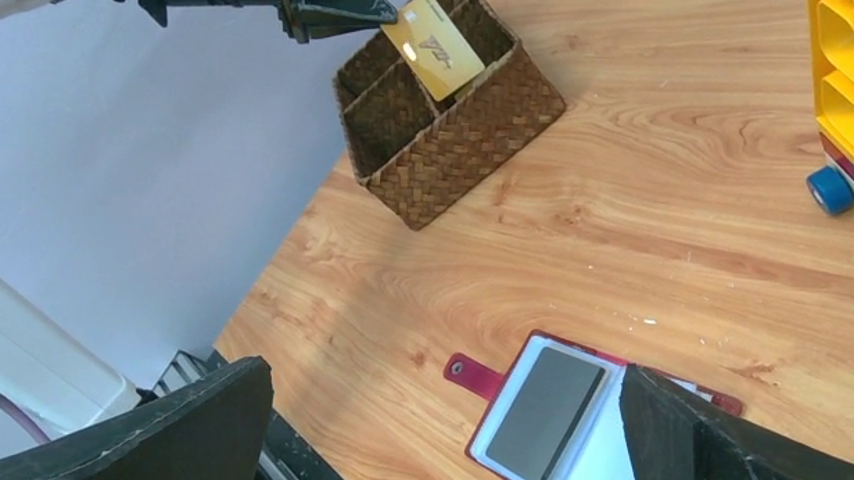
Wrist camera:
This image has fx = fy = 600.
Estimate the gold card at (441,58)'s real width, not how big it looks in the image. (Unit: centimeters) A rough figure will do. Reply in plain English.
Somewhere near 5 cm.

nearer the camera? the gold card at (441,58) or the dark grey card at (564,378)
Reply in plain English.
Looks like the dark grey card.

how long is the dark grey card at (564,378)
(Unit: centimeters) A rough figure will do. Reply in plain English.
It measures roughly 8 cm.

What size is the gold card at (441,58) along its longest edge? (Unit: centimeters) A rough figure will do. Reply in plain English.
Best guess, 8 cm.

Tell me the distance from the camera to the red cover. (Unit: centimeters) A rough figure will do. Reply in plain English.
Close to 43 cm.

